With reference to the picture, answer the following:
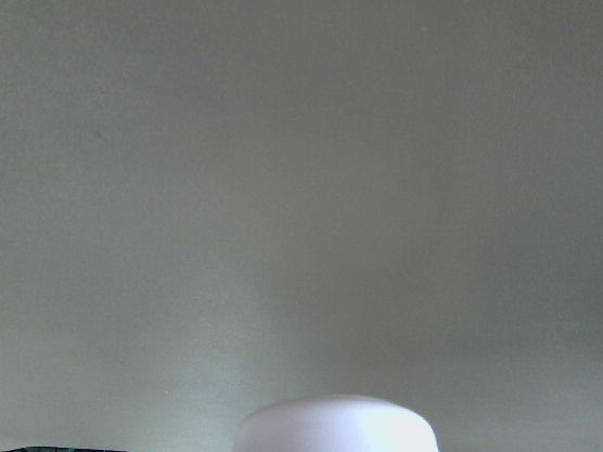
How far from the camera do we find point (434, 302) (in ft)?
0.930

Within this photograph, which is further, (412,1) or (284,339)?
(284,339)

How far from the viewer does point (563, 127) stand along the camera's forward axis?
171mm

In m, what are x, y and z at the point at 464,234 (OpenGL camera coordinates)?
(0.073, -0.004, -0.227)

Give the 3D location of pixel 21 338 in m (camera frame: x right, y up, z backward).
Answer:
(-0.214, -0.086, -0.381)

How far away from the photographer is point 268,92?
0.550 feet

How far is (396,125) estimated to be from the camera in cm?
17.6

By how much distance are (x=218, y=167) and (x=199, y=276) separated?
0.096 meters

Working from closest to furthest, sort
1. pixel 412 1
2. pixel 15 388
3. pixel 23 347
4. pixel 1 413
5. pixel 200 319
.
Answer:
pixel 412 1 → pixel 200 319 → pixel 23 347 → pixel 15 388 → pixel 1 413

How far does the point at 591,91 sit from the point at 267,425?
0.456 ft

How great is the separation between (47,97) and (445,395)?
364 mm

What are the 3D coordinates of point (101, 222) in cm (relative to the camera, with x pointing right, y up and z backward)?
(-9.6, 0.2, -24.1)

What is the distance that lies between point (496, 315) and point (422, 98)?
172 millimetres

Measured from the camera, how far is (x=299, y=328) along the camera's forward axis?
327 mm

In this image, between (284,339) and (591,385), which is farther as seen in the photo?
(591,385)

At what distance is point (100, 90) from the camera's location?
17.3 cm

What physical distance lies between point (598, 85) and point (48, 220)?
23.4 centimetres

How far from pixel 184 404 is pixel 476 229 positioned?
0.381 metres

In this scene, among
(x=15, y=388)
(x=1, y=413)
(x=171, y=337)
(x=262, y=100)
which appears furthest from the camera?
(x=1, y=413)

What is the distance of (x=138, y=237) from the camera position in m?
0.249

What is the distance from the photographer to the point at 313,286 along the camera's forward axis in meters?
0.279

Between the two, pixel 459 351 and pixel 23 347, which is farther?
pixel 23 347

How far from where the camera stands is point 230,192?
214mm
